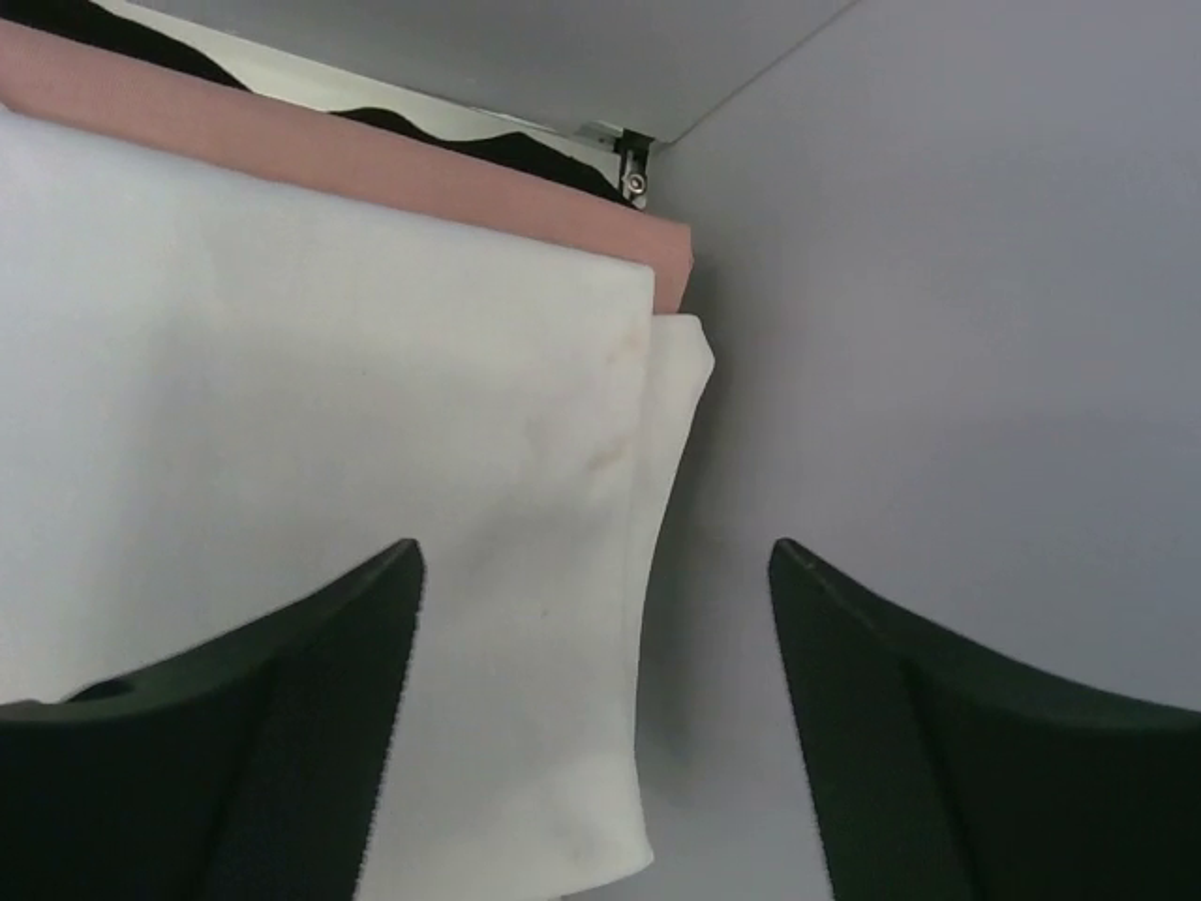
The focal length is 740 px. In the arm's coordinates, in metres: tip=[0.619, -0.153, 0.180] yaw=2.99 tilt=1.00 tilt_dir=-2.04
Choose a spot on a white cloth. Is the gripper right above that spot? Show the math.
White cloth: pixel (265, 380)
Going straight down, the gripper lands at: (474, 534)
Gap right in the picture ≈ -0.060 m
Gap up in the picture ≈ 0.041 m
Picture right, in the arm's axes = (cos(yaw), sin(yaw)) = (cos(2.99), sin(2.99)) = (-0.989, 0.151)
Picture up, in the arm's axes = (-sin(yaw), cos(yaw)) = (-0.151, -0.989)
Move = gap right × picture right + gap up × picture up = -0.060 × (-0.989, 0.151) + 0.041 × (-0.151, -0.989) = (0.053, -0.050) m
Target = tip + move = (0.619, -0.153) + (0.053, -0.050) = (0.672, -0.203) m
Distance to move = √(0.053² + (-0.050)²) = 0.073 m
Lined up (within 0.02 m)? 0.073 ≥ 0.02, so no
